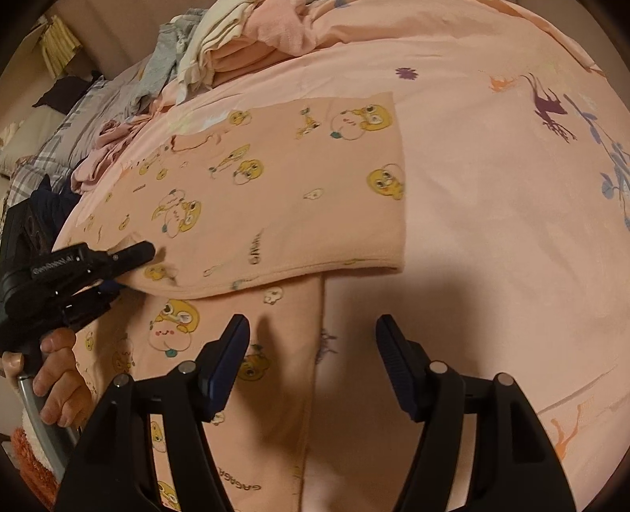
Which has the larger distance to the camera, the peach garment at <275, 196> or the pink bed sheet at <493, 196>?
Answer:
That would be the peach garment.
The spot at pixel <240, 68> — depth, in millimeters?
Answer:
Estimated at 317 millimetres.
Please tell me the depth of the spot at pixel <274, 63> as seen from the camera. Measure in millimeters.
Answer:
Close to 308 millimetres.
Check: the spot at pixel <138, 93> nearer than 700 millimetres to camera? (yes/no)
Answer:
Yes
Give me the depth of the spot at pixel <193, 216>. Measure in millimeters.
Answer:
The camera is 195 millimetres from the spot at pixel <193, 216>.
Which one is closer to the lens, the spot at pixel <315, 266> or the spot at pixel <196, 133>, in this image?
Answer:
The spot at pixel <315, 266> sits closer.
Compute the depth of the spot at pixel <301, 410> in camera coordinates. Measure in millimeters.
Answer:
The camera is 109 millimetres from the spot at pixel <301, 410>.
